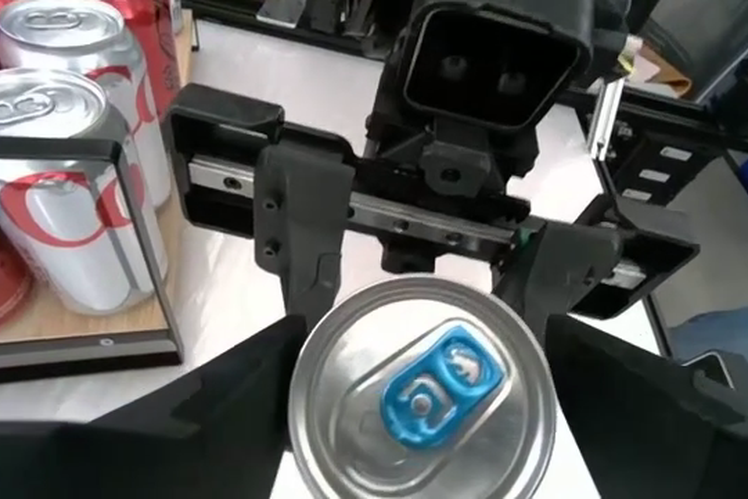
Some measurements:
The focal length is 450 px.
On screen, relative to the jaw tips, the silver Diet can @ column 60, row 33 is higher.
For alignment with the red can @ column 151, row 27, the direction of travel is left.
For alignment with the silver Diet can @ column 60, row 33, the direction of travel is left.
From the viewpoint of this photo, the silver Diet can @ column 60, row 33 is 0.213 meters away.
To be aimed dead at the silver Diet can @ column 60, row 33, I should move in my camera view up.
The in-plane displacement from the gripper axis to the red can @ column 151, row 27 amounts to 0.153 meters left and 0.094 meters up.
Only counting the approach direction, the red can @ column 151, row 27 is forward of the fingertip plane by 0.209 meters.
